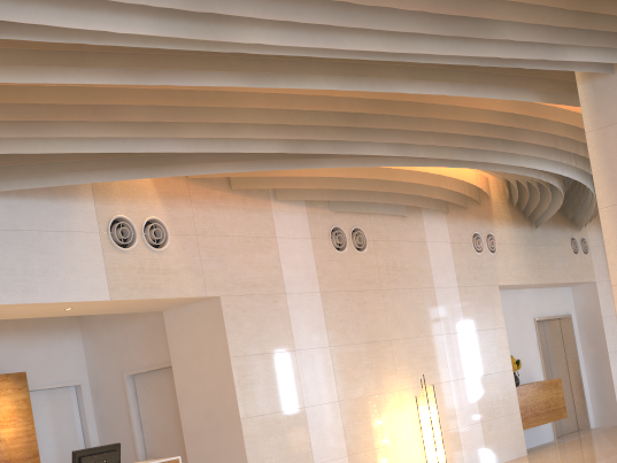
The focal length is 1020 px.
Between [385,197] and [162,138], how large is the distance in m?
5.09

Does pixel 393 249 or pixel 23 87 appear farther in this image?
pixel 393 249

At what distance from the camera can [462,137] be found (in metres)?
10.2

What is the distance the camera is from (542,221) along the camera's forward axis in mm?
15922

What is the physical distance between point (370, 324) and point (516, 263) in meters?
4.05

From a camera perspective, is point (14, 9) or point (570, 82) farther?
point (570, 82)

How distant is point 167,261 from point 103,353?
247 cm

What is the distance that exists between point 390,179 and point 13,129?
222 inches

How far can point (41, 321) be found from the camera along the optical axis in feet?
40.3

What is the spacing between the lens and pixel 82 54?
6.54m

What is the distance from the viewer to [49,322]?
1236 cm

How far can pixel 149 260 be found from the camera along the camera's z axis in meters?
10.3

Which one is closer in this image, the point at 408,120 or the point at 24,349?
the point at 408,120

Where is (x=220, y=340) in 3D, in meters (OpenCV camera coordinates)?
(-0.92, 1.15, 10.83)

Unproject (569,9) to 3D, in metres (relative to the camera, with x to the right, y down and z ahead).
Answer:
(1.84, -1.57, 7.28)

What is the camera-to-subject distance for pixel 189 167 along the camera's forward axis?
9.30 meters

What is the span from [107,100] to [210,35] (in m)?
1.95

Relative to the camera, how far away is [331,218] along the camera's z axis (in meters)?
12.5

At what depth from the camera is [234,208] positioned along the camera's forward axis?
11.3 metres

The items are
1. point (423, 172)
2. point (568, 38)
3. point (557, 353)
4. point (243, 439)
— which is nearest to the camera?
point (568, 38)

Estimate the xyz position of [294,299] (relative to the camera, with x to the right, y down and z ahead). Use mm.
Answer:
(-155, 771, 11693)

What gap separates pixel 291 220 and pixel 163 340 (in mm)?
1992

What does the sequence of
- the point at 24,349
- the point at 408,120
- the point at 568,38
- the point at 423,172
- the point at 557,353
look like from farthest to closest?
the point at 557,353 → the point at 423,172 → the point at 24,349 → the point at 408,120 → the point at 568,38
